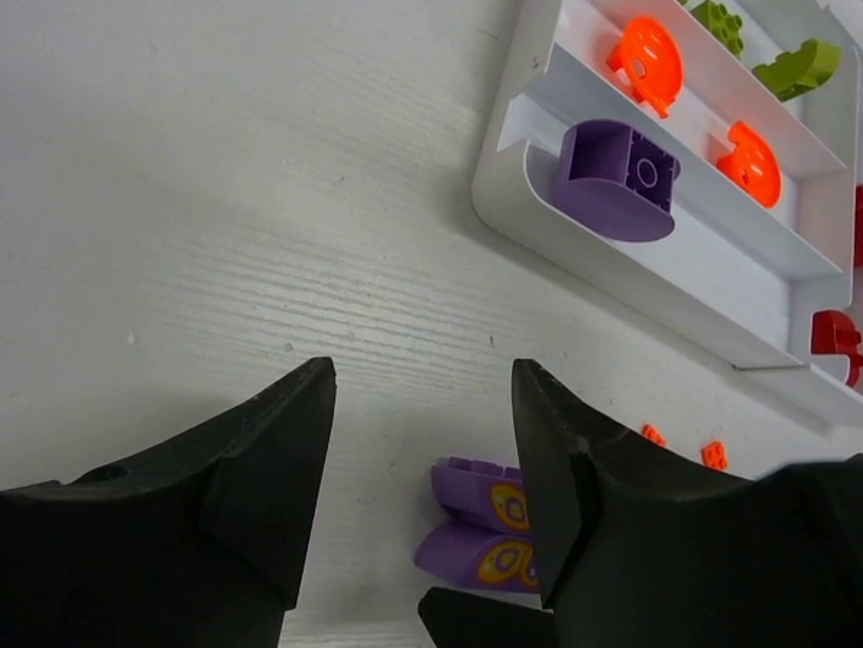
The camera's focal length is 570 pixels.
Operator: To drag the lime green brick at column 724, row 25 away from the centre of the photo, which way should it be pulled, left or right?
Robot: Right
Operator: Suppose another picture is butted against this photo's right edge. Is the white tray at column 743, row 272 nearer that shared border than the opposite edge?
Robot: Yes
